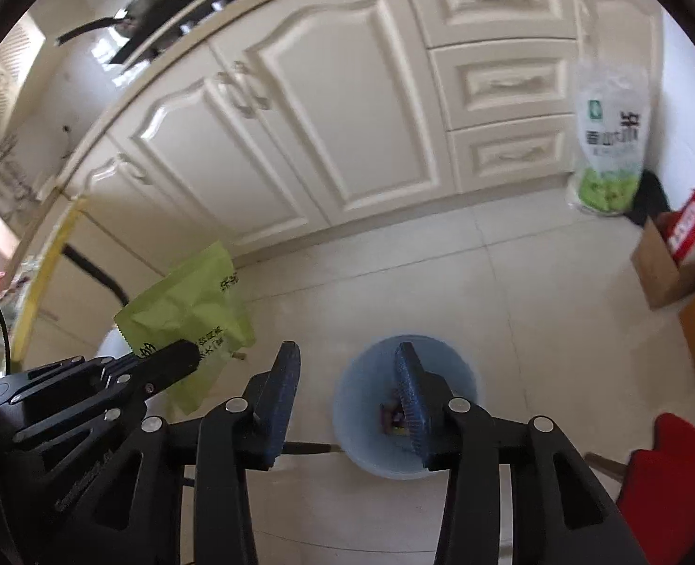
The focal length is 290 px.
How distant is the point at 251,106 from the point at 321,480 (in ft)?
2.905

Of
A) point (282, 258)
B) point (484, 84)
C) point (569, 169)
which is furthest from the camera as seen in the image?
point (282, 258)

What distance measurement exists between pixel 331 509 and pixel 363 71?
0.977 m

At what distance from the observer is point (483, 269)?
2.349 ft

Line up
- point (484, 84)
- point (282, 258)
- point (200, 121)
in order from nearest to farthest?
point (484, 84) < point (200, 121) < point (282, 258)

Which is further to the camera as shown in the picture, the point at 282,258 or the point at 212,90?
the point at 282,258

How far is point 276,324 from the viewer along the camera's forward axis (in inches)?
34.31

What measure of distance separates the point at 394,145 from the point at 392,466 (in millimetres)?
672

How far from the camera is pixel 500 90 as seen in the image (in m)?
0.483

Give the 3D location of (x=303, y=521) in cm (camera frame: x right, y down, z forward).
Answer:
(-10.6, 59.8, 53.8)

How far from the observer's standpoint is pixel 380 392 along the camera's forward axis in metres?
0.590

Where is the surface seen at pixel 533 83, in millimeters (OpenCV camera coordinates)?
(430, -453, 447)

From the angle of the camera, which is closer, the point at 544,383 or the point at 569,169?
the point at 544,383

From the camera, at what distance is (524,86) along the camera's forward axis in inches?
18.17

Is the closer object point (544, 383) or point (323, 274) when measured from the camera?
point (544, 383)

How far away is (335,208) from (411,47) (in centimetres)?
49.4

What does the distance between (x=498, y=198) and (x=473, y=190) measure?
11.0 centimetres

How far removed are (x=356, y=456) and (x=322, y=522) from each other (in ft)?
1.170

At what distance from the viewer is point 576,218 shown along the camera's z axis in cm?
66.2

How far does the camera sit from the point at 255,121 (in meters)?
0.563

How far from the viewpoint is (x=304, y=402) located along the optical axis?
28.04 inches

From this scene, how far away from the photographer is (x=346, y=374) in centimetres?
46.5

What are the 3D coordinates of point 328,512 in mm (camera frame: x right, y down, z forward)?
(-44, 552, 539)
